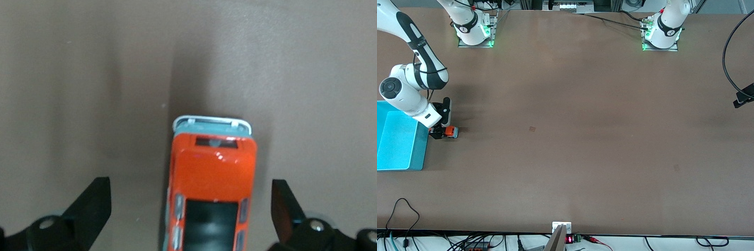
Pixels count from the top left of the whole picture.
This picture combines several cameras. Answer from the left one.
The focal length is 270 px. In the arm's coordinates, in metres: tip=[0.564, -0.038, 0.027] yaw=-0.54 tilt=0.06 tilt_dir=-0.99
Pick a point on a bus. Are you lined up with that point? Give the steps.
Bus: pixel (211, 194)
Going straight down, the gripper lands at: (193, 186)
Error right in the picture: about 0.010 m
Error up in the picture: about 0.003 m
Picture right, in the arm's axes = (cos(yaw), sin(yaw)) = (cos(-0.54), sin(-0.54)) = (0.858, -0.514)
Picture up, in the arm's axes = (-sin(yaw), cos(yaw)) = (0.514, 0.858)
Move = error right * picture right + error up * picture up = 0.010 * (0.858, -0.514) + 0.003 * (0.514, 0.858) = (0.010, -0.003) m
New position = tip + move = (0.564, -0.038) + (0.010, -0.003) = (0.574, -0.041) m
Length of the move = sqrt(0.010^2 + (-0.003)^2) = 0.010 m
Lined up (within 0.02 m)? 0.010 < 0.02, so yes
